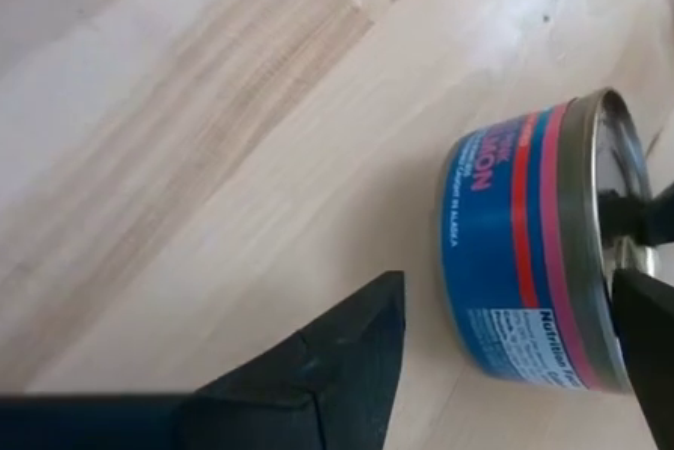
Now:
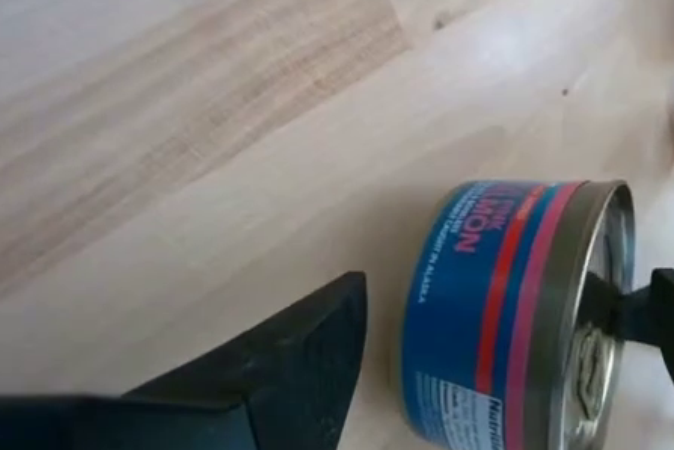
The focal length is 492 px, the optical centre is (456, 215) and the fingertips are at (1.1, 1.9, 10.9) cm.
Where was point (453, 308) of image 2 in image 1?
[483, 244]
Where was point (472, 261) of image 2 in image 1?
[490, 196]
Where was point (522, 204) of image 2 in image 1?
[522, 133]
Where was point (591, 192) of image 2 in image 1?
[582, 106]
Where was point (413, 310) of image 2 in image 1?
[449, 255]
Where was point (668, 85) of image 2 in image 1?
out of view
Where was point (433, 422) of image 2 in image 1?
[496, 352]
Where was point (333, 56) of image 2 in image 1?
[304, 52]
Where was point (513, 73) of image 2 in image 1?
[484, 14]
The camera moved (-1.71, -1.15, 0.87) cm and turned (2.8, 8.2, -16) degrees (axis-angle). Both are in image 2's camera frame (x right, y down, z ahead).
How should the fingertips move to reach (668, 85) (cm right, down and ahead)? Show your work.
In image 1: out of view, so can't triangulate
Estimated depth ≈ 27.9 cm
Right of the camera = (x − centre x) × depth ÷ focal length = (668 − 456) × 27.9 ÷ 492 = 12.0 cm
Down from the camera = (y − centre y) × depth ÷ focal length = (85 − 215) × 27.9 ÷ 492 = -7.4 cm
From the fingertips = (right, down, depth) − fingertips = (12.0, -7.4, 27.9) − (1.1, 1.9, 10.9) = (10.9, -9.3, 17.0) cm
Between the fingers? no
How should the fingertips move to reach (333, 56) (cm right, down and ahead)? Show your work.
In image 1: (304, 52)
Lens distortion: small
Corrected for the turn = (304, 52) rotated by (-2.8, -8.2, 16) degrees = (278, 24)
Disparity in x = 278 − 333 = -55 px
Pixels from centre = 278 − 456 = -178 px
Depth = (focal length × move right − pixels from centre × move ahead) ÷ disparity = (492 × (-1.71) − (-178) × 0.87) ÷ (-55) = (-841.32 − (-154.86)) ÷ (-55) = -686.46 ÷ (-55) = 12.5 cm
Right of the camera = (x − centre x) × depth ÷ focal length = (333 − 456) × 12.5 ÷ 492 = -3.1 cm
Down from the camera = (y − centre y) × depth ÷ focal length = (56 − 215) × 12.5 ÷ 492 = -4.0 cm
From the fingertips = (right, down, depth) − fingertips = (-3.1, -4.0, 12.5) − (1.1, 1.9, 10.9) = (-4.2, -5.9, 1.6) cm
Between the fingers? no
